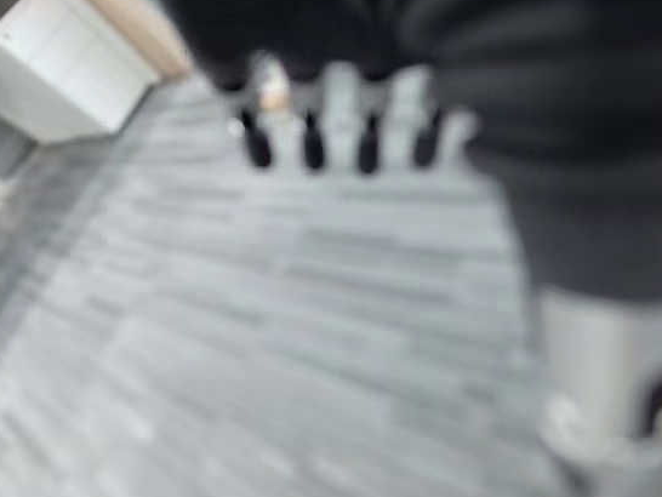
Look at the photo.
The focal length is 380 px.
- What's the z-distance of the spot at pixel (651, 127) from the camera?
1: 4.5 centimetres
2: 10.9 centimetres
3: 7.0 centimetres
4: 2.9 centimetres
- 3
- If you measured straight from the spot at pixel (263, 136) to the spot at pixel (651, 127) with a ruler, what would you get?
1: 5.3 centimetres
2: 2.4 centimetres
3: 25.0 centimetres
4: 11.5 centimetres
- 4
- How far is the spot at pixel (263, 136) from me, looking through this camera?
1: 30.8 centimetres
2: 14.7 centimetres
- 2
- How much depth separates the spot at pixel (258, 136) from the spot at pixel (73, 78)?
1: 35.4 centimetres
2: 66.5 centimetres
3: 124.9 centimetres
- 3
- What's the range from the camera to the spot at pixel (97, 79)?
1: 90.8 centimetres
2: 143.6 centimetres
3: 226.9 centimetres
- 2
- Between the spot at pixel (73, 78) and the spot at pixel (553, 249), how far is it?
1: 85.0 centimetres
2: 170.0 centimetres
3: 340.1 centimetres
4: 42.5 centimetres
- 2
- Between the spot at pixel (258, 136) and the spot at pixel (327, 26), what's the distance?
1: 13.7 centimetres
2: 6.3 centimetres
3: 1.3 centimetres
4: 2.9 centimetres
- 2
